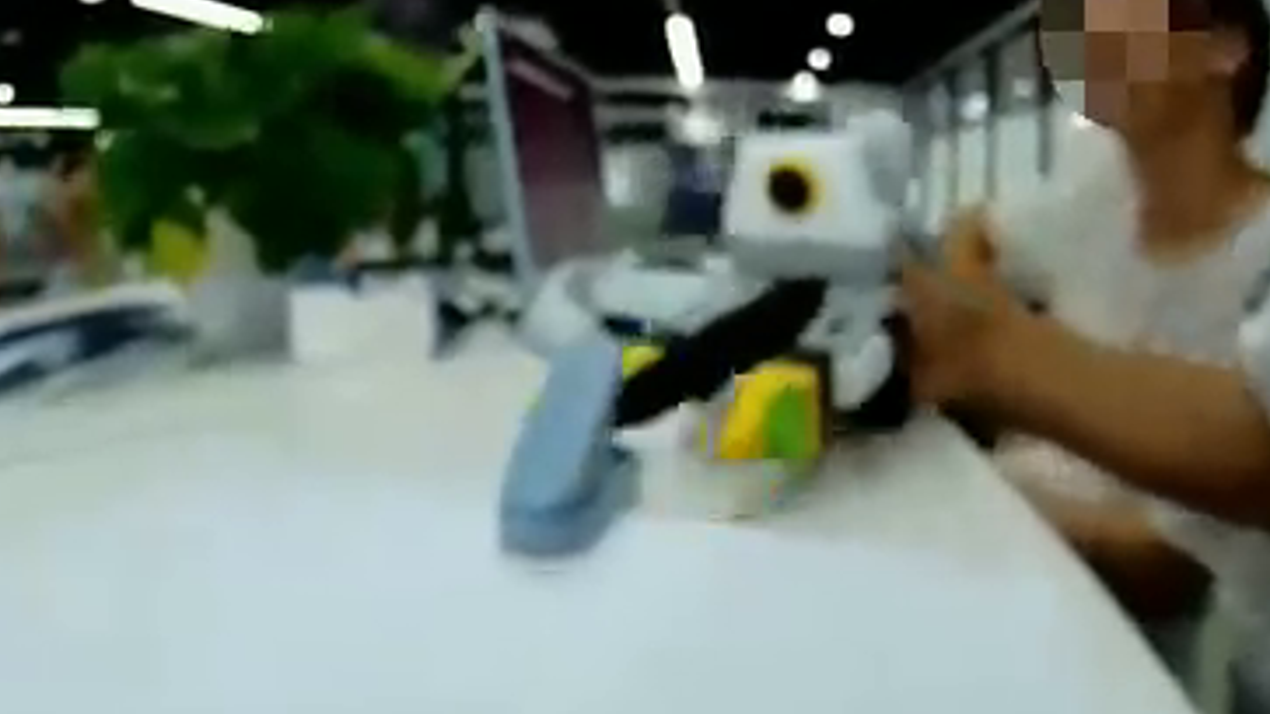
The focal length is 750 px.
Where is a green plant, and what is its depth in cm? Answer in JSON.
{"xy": [292, 124], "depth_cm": 44.1}
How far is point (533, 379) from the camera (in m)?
0.44
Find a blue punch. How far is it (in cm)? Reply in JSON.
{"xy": [572, 481], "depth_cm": 19.7}
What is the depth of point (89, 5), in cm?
382.2
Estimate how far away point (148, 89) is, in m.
0.40
